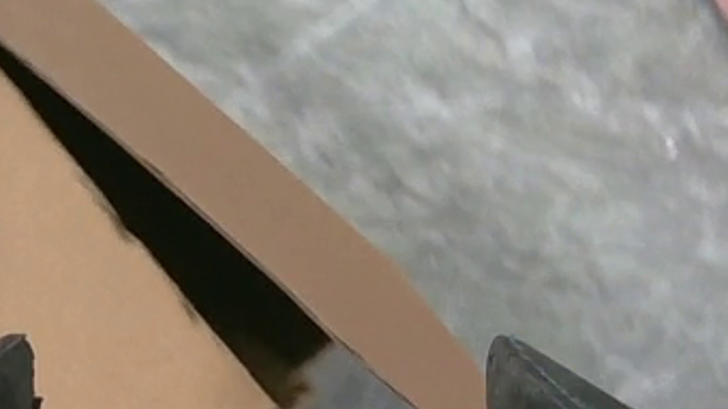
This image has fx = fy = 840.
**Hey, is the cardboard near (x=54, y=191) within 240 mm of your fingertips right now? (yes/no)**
Yes

